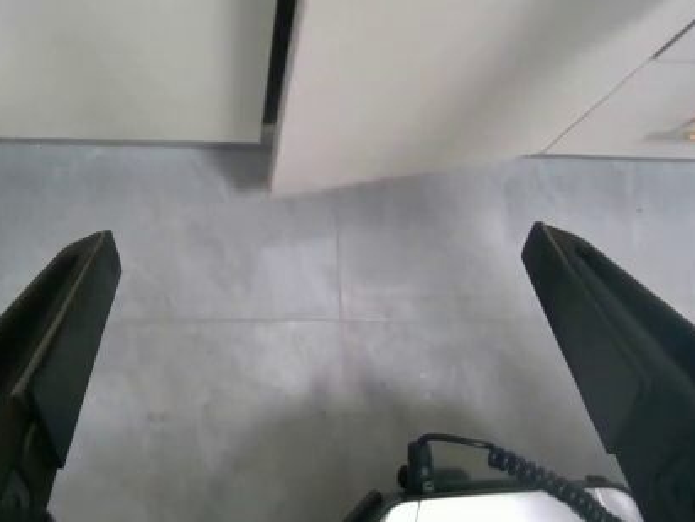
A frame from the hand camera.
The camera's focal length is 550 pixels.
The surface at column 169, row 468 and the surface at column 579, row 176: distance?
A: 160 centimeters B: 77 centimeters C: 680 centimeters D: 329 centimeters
B: 77 centimeters
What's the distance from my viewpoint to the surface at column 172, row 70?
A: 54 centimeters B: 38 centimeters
A: 54 centimeters
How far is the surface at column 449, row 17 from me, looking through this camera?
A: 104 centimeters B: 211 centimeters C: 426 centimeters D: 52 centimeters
D: 52 centimeters
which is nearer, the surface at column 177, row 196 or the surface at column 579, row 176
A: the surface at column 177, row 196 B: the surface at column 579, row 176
A: the surface at column 177, row 196
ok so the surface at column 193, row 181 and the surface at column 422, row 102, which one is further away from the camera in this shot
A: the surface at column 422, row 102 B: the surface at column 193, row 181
B: the surface at column 193, row 181
